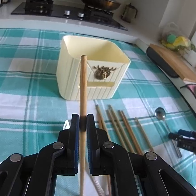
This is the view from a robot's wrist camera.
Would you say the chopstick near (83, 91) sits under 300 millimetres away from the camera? yes
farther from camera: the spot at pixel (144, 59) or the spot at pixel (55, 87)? the spot at pixel (144, 59)
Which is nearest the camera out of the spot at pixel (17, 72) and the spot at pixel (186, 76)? the spot at pixel (17, 72)
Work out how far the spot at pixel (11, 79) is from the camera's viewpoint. 324 millimetres
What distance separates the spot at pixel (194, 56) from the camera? 817 millimetres
